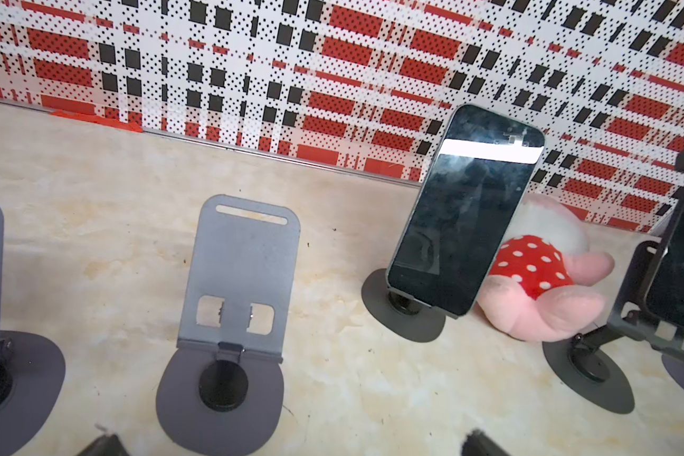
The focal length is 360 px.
1. If a crop mistakenly cut the phone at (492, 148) out of the photo, which half was kept, right or left?
a. left
b. right
a. left
2. If the robot kept only the left half of the image, would the phone still be visible?
a. yes
b. no
b. no
